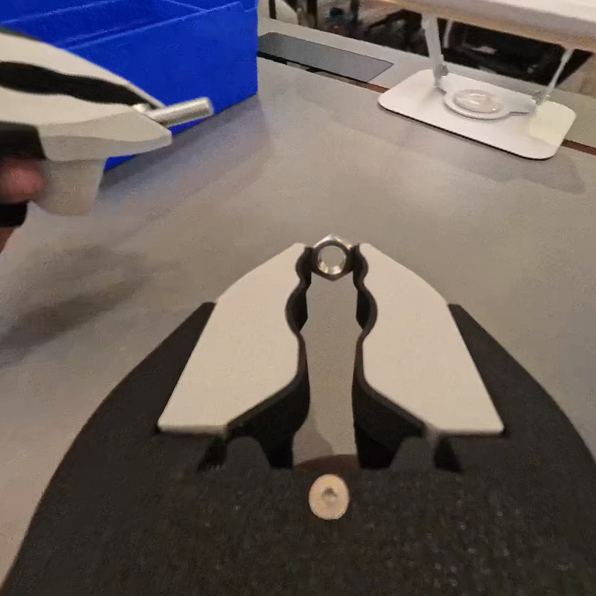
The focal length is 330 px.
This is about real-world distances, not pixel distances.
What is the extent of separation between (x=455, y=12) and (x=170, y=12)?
37.1 centimetres

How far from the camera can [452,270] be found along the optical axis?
24.0 cm

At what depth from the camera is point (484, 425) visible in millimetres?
62

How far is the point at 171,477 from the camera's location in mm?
60

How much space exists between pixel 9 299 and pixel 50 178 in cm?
12.9

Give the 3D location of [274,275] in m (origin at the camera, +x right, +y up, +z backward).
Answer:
(-0.006, 0.008, -0.106)

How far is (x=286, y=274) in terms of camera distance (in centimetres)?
10.7

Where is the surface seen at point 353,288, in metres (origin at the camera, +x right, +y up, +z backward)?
(0.043, 0.008, -0.236)

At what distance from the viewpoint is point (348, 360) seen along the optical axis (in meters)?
0.204

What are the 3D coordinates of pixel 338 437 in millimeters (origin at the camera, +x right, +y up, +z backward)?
(24, -74, -181)

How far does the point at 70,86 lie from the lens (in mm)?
161

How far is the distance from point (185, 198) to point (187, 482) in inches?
11.37

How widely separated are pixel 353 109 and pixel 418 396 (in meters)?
0.426

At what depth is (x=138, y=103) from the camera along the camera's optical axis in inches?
6.86

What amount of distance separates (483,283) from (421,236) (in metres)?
0.063

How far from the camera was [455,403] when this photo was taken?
2.58 inches

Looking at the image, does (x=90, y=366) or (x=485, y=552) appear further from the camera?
(x=90, y=366)

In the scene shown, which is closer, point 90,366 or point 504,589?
point 504,589

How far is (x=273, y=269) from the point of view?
0.358ft

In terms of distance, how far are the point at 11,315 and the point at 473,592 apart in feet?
0.946

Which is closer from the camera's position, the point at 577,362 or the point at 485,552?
the point at 485,552
